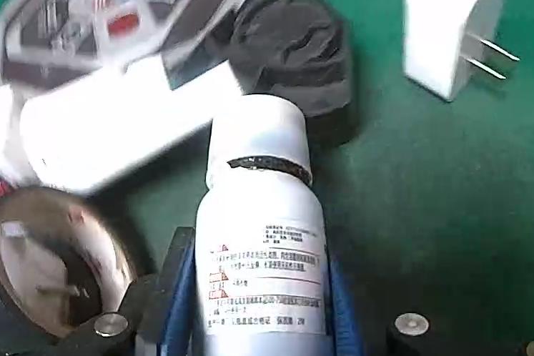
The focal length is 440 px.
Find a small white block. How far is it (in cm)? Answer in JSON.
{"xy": [451, 3], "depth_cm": 12.6}
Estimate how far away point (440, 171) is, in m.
0.14
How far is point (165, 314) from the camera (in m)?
0.08
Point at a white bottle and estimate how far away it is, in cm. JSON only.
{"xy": [261, 336], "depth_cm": 8.2}
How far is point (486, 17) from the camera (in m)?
0.14
